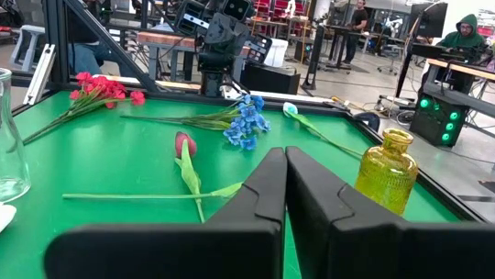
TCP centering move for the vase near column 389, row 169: right 14.8 cm, down 12.6 cm
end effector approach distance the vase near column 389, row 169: 20.1 cm
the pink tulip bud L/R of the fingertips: left
